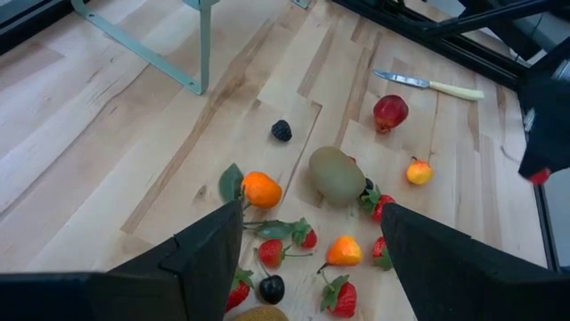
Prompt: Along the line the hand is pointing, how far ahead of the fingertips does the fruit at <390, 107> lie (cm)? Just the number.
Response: 31.0

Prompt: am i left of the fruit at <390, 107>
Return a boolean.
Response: true

